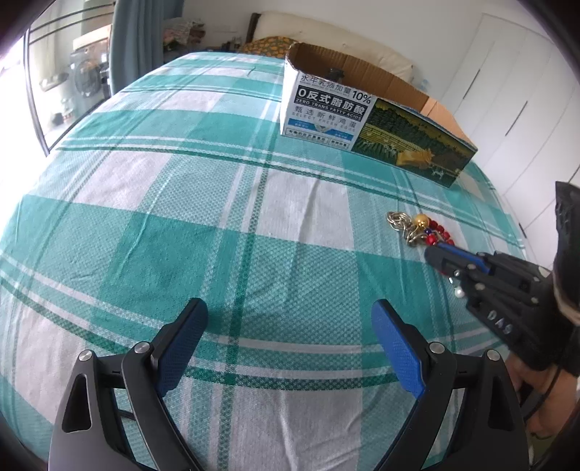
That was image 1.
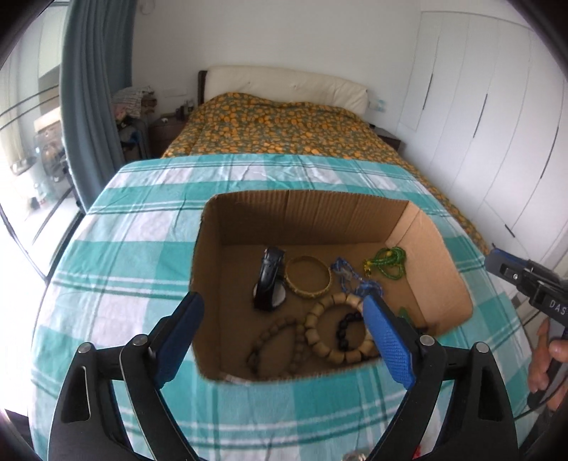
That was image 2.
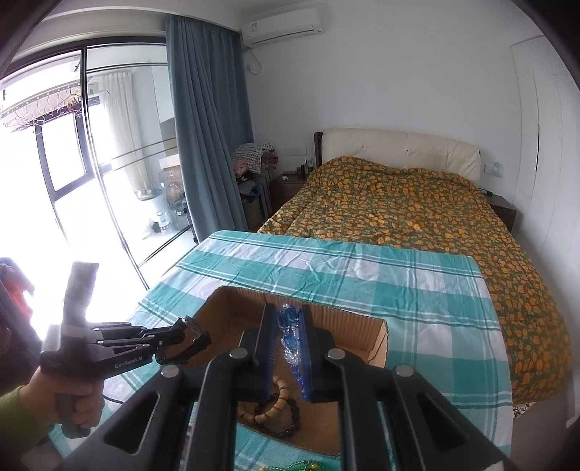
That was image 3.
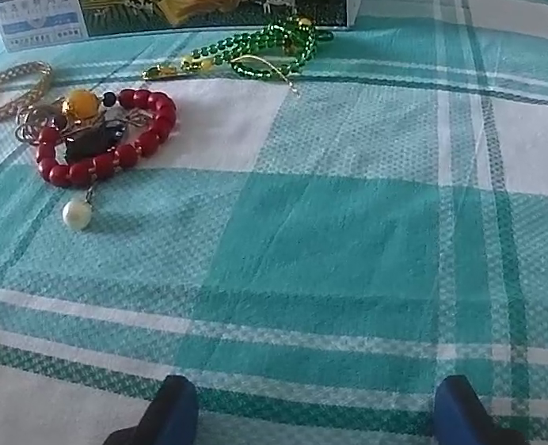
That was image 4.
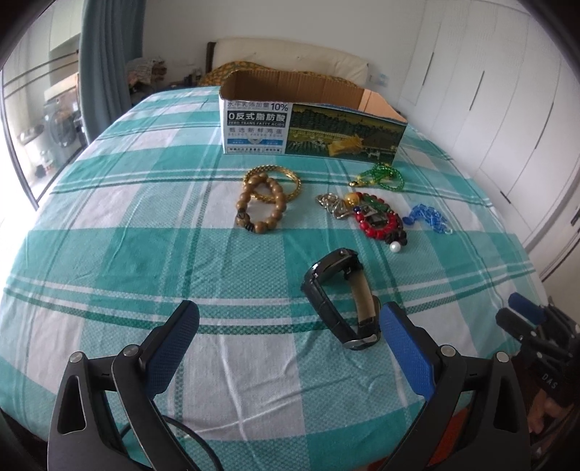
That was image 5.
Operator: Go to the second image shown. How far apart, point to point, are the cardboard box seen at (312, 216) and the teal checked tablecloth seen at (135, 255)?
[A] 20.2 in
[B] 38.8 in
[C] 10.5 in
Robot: C
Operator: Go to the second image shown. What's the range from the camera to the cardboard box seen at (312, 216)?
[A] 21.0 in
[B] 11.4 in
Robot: B
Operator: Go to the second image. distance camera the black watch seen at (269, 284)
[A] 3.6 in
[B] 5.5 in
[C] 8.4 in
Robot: C
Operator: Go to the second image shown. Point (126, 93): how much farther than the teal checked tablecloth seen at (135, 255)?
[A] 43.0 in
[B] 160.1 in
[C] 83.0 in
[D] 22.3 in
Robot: A
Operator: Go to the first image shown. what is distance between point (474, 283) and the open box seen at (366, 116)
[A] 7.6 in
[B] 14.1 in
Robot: A
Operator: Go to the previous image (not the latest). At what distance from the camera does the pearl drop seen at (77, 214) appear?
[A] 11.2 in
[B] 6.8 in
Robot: B
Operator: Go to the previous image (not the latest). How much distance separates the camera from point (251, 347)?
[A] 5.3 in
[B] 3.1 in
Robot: A
